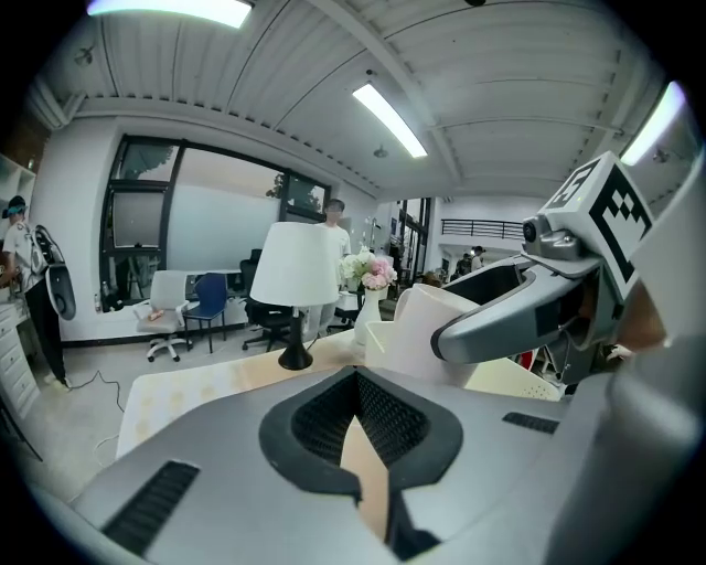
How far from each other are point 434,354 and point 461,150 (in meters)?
2.95

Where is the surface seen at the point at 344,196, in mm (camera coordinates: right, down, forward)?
(-145, -1701, 3002)

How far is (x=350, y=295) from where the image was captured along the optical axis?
202.9cm

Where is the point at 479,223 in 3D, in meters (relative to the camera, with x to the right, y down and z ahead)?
(3.410, -1.652, 3.700)

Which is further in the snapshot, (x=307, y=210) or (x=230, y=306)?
(x=307, y=210)

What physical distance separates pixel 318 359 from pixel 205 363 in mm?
1596

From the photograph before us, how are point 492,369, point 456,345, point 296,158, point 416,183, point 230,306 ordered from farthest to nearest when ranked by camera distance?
point 416,183 > point 296,158 > point 230,306 > point 492,369 > point 456,345

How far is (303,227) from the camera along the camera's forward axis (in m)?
0.33

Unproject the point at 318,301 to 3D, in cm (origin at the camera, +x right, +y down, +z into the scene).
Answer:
(-7.0, 3.5, 33.7)

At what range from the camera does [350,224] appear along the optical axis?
2.70 metres

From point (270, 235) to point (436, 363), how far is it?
0.36 metres

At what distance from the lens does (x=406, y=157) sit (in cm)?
226.4

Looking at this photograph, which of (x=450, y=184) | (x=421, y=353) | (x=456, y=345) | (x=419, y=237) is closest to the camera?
(x=456, y=345)

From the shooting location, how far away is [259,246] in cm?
237.6

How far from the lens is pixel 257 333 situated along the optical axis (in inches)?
78.11

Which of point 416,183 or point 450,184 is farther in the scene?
point 416,183

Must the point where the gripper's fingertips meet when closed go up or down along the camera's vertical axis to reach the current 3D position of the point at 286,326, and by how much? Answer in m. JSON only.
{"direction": "down", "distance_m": 0.363}

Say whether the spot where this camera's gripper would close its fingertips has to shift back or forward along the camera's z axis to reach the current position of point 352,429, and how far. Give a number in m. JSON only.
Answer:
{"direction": "forward", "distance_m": 0.136}

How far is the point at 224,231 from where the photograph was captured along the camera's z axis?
6.432 ft

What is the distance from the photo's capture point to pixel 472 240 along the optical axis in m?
3.92

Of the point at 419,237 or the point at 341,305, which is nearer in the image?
the point at 341,305

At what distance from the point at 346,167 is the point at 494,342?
3.54 m

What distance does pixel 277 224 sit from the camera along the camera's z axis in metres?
0.32

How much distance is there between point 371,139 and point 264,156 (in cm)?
161.5

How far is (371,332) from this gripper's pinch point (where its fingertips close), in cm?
24.9

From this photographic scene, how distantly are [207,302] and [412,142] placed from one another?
2945 millimetres

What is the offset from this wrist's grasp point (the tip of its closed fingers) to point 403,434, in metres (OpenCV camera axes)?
(0.014, 0.011, -0.054)
